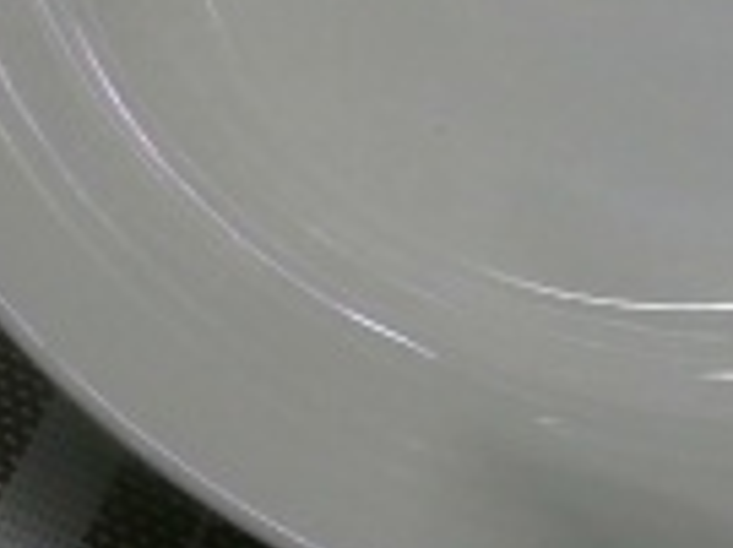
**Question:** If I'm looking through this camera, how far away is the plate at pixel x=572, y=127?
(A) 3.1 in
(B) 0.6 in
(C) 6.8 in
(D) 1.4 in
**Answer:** (C)

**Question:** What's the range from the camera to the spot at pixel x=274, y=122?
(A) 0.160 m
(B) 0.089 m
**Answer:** (A)

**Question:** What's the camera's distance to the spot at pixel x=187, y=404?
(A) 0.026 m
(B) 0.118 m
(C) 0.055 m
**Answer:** (B)

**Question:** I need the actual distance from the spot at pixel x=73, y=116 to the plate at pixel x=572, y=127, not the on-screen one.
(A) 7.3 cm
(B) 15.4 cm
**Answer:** (A)

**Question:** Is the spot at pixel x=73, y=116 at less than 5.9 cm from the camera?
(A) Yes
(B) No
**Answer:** (B)

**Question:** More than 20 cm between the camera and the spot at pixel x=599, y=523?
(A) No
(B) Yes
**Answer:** (A)

